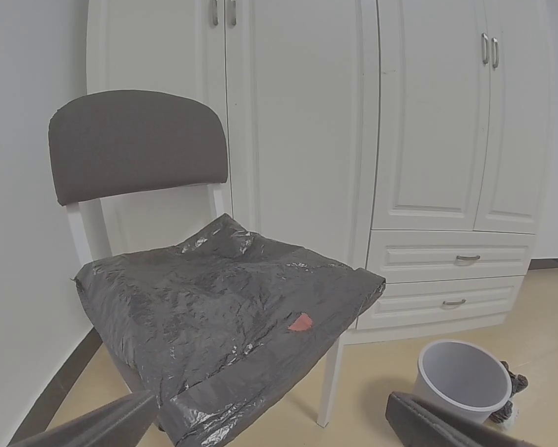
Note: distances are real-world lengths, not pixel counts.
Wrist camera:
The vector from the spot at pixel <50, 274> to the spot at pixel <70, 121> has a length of 57.9cm.
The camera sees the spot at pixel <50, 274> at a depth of 64.1cm.
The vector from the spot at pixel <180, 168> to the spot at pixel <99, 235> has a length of 37.2cm.
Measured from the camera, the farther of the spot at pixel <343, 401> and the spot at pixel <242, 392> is the spot at pixel <343, 401>.
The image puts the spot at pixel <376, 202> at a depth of 72.0cm.
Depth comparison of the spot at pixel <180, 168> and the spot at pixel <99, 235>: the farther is the spot at pixel <99, 235>.
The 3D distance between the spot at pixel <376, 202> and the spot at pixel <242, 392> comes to 65.2cm.
